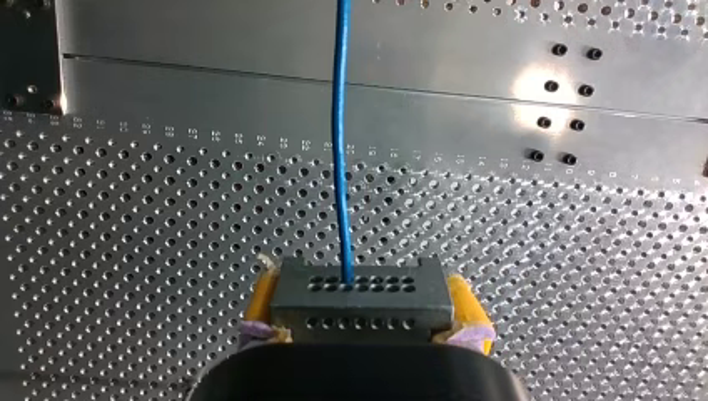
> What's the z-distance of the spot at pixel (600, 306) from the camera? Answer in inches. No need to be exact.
20 inches, roughly.
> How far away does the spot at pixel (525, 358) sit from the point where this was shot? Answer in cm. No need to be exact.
Close to 52 centimetres.
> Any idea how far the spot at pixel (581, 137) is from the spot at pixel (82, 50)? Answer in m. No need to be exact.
0.44 metres or so.
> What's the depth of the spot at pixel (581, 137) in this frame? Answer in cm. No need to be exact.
That's 45 centimetres.
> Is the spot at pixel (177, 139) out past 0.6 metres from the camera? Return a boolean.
false
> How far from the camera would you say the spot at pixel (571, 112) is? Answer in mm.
Depth: 441 millimetres.
